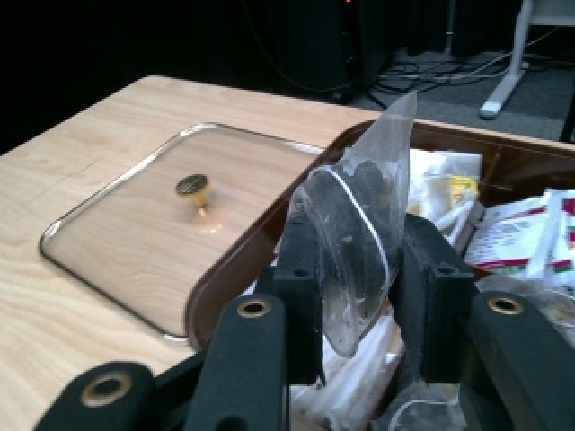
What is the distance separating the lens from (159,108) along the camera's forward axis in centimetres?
60.3

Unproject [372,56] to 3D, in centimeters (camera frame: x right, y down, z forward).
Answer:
(39.1, -72.5, 174.8)

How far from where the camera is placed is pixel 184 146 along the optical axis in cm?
50.5

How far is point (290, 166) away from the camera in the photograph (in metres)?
0.428

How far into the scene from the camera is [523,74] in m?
1.713

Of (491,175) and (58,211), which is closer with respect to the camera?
(491,175)

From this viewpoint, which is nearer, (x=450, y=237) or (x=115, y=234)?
(x=450, y=237)

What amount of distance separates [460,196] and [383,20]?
1.752 metres

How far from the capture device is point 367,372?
0.196 m

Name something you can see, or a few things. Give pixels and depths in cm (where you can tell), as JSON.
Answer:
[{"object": "clear tea bag", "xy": [356, 236]}, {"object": "brown tray", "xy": [518, 166], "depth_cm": 30.0}]

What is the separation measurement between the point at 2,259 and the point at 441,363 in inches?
17.86

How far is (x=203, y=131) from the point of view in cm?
52.4

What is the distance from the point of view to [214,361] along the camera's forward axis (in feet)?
0.187

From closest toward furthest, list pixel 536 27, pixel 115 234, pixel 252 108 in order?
1. pixel 115 234
2. pixel 252 108
3. pixel 536 27

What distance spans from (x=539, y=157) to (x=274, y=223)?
213 mm

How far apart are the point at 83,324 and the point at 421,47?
2210mm

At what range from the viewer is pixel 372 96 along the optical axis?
183.6cm

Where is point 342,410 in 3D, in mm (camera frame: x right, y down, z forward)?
(27, 95, 188)
